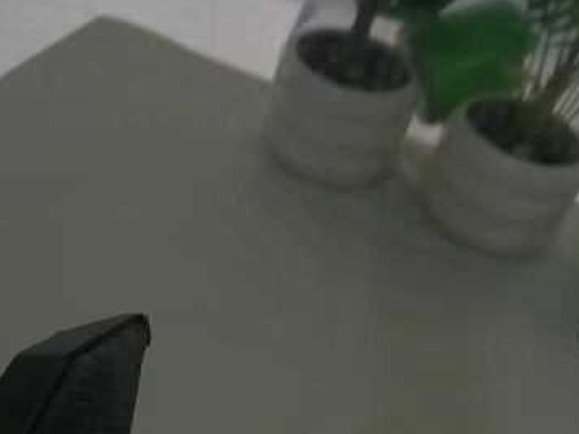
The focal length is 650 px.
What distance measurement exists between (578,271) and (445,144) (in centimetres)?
12.9

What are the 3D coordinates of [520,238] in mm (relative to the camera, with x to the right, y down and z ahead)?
(155, 15, 430)

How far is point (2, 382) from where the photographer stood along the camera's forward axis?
7.2cm

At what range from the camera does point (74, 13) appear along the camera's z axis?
0.824 m

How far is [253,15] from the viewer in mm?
717

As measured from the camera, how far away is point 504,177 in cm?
40.8

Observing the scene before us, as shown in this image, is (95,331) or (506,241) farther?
(506,241)

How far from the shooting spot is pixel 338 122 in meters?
0.440

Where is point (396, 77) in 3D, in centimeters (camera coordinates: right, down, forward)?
(7.2, -9.3, 44.8)

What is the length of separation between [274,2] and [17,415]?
679mm

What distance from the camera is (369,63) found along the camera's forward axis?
448 millimetres

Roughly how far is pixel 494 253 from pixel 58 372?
0.397 meters

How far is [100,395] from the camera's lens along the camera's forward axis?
82mm

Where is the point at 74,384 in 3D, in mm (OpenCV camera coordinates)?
(-25, 19, 74)

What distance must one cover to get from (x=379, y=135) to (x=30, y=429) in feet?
1.324

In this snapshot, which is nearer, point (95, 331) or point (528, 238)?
point (95, 331)

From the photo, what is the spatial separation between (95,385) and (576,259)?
431mm

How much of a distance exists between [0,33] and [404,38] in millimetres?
630

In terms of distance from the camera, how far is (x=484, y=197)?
418 mm

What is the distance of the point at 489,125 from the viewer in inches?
16.77
